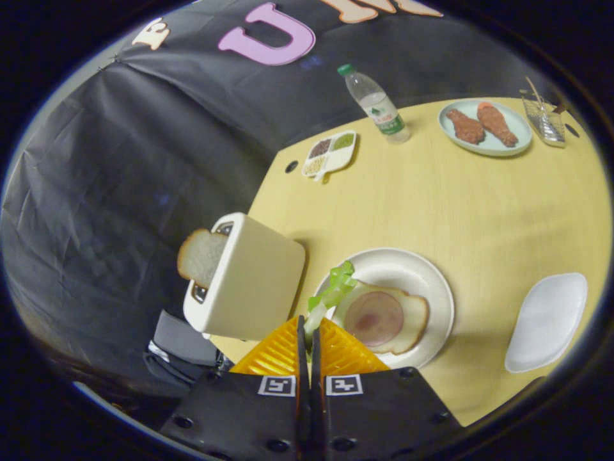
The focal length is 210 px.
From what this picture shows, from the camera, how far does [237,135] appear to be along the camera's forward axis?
77.0 cm

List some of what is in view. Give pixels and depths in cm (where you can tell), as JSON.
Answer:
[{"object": "bread", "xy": [411, 321], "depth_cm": 20.8}, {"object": "leafy greens", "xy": [333, 289]}, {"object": "round white plate", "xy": [437, 282], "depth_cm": 21.2}, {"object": "water bottle", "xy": [375, 105]}, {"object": "clear container", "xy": [544, 118]}, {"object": "cream toaster", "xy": [252, 282], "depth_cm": 30.7}]

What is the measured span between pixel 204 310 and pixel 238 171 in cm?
69.4

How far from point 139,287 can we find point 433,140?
3.339 ft

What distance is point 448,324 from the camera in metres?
0.17

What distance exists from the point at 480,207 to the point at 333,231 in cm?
26.9

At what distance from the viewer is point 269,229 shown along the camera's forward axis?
0.34 metres

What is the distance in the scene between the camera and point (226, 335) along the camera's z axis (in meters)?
0.27

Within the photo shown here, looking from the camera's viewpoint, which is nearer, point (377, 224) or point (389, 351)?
point (389, 351)

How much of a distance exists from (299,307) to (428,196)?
313 millimetres

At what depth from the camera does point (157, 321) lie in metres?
0.59

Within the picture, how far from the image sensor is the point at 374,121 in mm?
362

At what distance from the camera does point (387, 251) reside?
27.2 cm

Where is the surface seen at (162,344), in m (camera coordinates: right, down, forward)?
(-0.588, 0.512, 0.562)

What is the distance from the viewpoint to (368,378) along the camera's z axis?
61 millimetres

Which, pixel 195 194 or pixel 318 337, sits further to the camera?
pixel 195 194

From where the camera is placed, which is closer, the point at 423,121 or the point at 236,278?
the point at 236,278

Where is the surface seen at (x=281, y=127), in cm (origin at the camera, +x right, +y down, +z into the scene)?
(-10.5, -47.1, 73.6)
